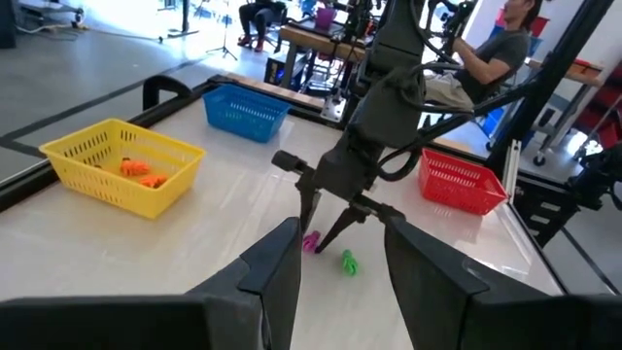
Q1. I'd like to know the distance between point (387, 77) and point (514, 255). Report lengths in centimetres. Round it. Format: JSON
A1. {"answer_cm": 42}

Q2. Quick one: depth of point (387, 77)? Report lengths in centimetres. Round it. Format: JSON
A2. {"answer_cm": 32}

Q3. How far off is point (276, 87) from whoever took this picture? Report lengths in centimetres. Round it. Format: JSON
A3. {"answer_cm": 93}

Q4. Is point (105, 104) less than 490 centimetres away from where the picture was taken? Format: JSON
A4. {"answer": true}

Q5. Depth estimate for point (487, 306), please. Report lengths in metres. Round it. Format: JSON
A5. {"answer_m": 0.05}

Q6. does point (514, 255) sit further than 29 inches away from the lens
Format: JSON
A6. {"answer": false}

